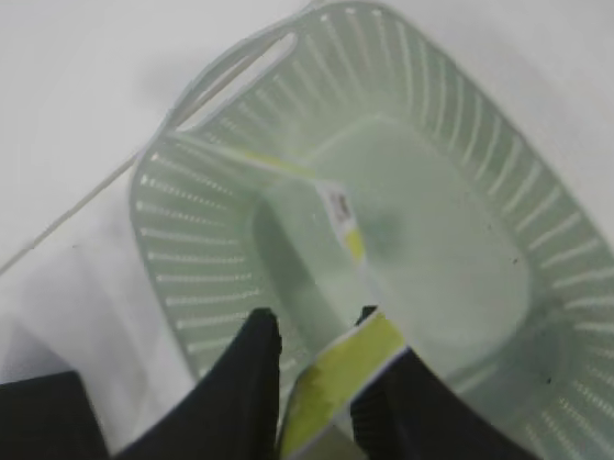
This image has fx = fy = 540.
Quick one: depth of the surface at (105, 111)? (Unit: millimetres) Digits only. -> 364
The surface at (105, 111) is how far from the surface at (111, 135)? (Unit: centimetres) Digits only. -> 1.8
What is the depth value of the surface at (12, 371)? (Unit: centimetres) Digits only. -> 36.4
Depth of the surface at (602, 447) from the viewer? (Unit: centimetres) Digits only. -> 20.2
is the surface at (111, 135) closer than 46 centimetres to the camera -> Yes
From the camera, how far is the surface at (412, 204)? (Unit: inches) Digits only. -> 11.6
